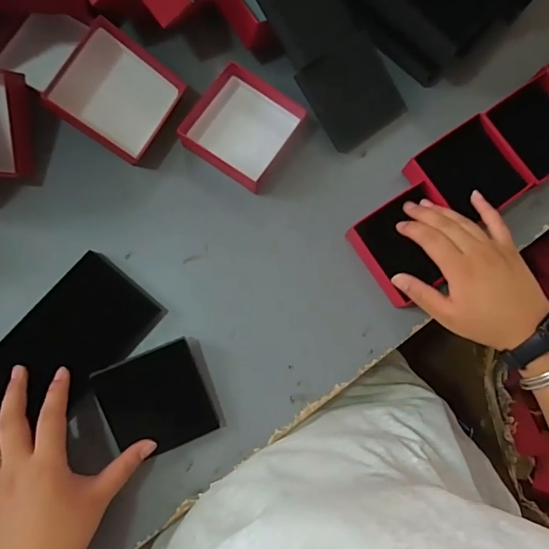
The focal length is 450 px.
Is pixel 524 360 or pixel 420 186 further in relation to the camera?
pixel 420 186

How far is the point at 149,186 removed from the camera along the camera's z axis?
437 mm

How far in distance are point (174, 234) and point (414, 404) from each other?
0.932 ft

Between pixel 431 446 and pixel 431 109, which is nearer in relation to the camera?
pixel 431 446

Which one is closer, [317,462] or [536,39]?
[317,462]

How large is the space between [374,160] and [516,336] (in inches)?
8.38

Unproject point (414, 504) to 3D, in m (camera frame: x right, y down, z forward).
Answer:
(0.084, 0.139, 0.266)

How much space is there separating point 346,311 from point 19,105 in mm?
340

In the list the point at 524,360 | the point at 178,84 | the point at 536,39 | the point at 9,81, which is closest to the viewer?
the point at 524,360

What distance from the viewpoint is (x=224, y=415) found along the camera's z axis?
411mm

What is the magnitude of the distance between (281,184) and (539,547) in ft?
1.11

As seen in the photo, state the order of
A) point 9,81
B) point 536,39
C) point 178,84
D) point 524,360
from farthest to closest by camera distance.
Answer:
point 536,39 → point 178,84 → point 9,81 → point 524,360

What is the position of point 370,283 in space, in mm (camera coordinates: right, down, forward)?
(93, 9, 426)

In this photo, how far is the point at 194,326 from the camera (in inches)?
16.43

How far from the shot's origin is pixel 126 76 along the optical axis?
0.42m

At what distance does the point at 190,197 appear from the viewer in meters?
0.43

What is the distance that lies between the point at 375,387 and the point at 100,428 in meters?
0.26

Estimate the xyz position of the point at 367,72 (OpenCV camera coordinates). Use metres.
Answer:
(0.093, -0.201, 0.439)

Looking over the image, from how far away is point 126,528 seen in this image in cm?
39.3

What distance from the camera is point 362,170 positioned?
44.4 cm

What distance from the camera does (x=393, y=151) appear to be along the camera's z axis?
0.44 meters

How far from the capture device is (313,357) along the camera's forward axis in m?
0.42
